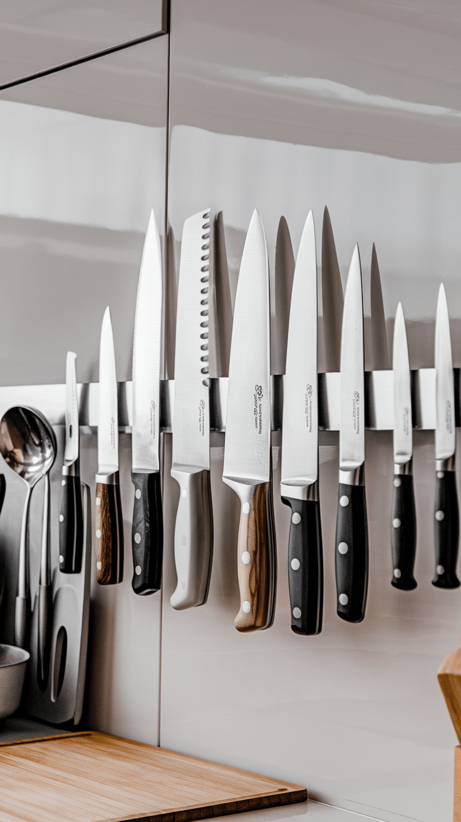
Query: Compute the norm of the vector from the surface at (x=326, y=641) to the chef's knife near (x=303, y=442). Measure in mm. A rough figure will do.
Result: 162 mm
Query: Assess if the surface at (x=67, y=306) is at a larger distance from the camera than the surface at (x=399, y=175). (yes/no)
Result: Yes
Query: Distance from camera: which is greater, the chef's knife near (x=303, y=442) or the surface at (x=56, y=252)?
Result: The surface at (x=56, y=252)
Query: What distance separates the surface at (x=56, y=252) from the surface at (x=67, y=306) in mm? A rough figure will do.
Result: 57 mm
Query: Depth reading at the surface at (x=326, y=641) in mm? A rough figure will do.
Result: 1092 mm
